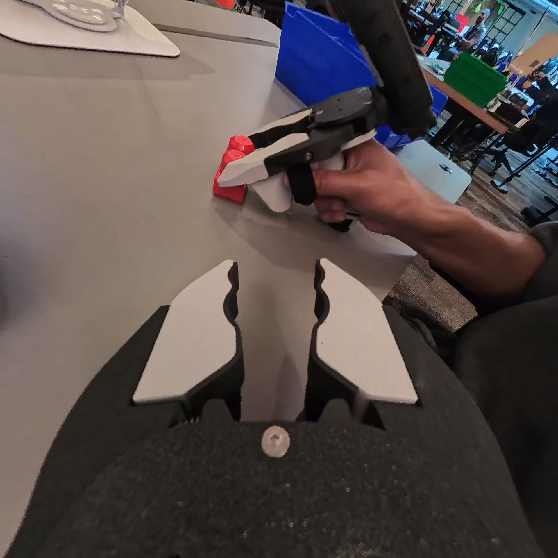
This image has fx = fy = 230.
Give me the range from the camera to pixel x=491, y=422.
~22 centimeters
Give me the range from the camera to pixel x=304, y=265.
~24 centimeters
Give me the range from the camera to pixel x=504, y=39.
~411 centimeters
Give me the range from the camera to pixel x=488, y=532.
~4 centimeters
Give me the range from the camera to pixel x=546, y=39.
~157 centimeters
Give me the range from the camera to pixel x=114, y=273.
~17 centimeters
